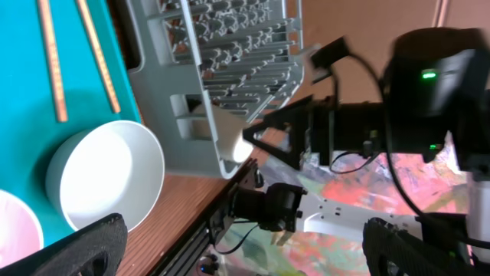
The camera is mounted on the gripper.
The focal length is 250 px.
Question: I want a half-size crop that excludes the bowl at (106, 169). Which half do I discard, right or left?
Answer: left

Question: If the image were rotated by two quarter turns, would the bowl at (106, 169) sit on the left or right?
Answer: right

